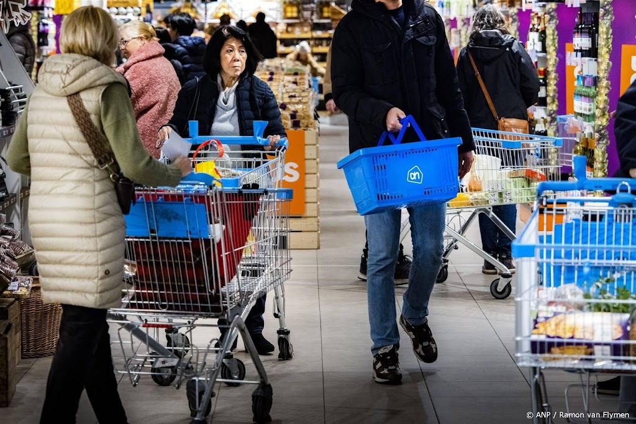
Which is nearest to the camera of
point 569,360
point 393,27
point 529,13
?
point 569,360

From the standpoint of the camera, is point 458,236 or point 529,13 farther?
point 529,13

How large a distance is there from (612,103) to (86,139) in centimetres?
406

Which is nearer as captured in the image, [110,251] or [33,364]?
[110,251]

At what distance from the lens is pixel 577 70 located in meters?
7.05

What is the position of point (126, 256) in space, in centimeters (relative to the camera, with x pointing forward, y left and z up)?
(357, 76, -18)

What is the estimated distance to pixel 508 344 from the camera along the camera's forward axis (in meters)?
5.08

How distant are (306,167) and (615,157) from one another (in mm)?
2708

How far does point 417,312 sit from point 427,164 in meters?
0.98

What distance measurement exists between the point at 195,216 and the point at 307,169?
14.5 ft

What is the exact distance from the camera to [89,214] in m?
3.24

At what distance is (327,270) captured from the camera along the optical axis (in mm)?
7031

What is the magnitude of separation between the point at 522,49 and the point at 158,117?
113 inches

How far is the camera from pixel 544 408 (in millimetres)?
2887

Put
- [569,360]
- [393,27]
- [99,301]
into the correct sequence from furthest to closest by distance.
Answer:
1. [393,27]
2. [99,301]
3. [569,360]

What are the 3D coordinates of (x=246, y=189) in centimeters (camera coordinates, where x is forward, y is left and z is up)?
(357, 28, 9)

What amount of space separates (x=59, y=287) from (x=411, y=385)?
1882mm

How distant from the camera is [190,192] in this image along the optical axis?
136 inches

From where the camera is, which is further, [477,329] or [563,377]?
[477,329]

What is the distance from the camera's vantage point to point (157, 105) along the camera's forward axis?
21.9 feet

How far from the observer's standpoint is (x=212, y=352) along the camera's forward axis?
5.07 m

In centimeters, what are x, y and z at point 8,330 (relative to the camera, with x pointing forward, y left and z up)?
(427, 147, -56)

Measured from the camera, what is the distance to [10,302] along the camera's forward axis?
4.51 m
